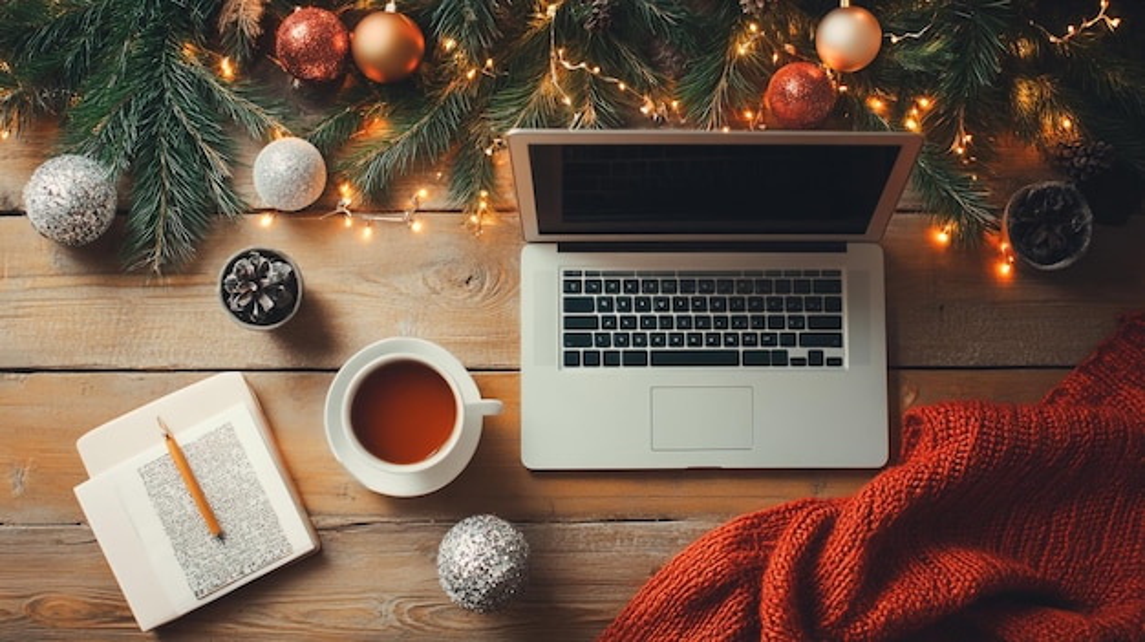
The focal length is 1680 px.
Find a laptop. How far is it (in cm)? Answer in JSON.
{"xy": [705, 299], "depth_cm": 152.8}
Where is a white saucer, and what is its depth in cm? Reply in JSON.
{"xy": [416, 472], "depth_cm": 148.2}
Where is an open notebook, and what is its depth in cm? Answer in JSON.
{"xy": [167, 505], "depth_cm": 151.8}
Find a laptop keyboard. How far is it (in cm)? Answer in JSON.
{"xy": [701, 317], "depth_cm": 152.8}
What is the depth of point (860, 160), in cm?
140.7
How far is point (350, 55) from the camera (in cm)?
155.5
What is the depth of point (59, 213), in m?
1.505
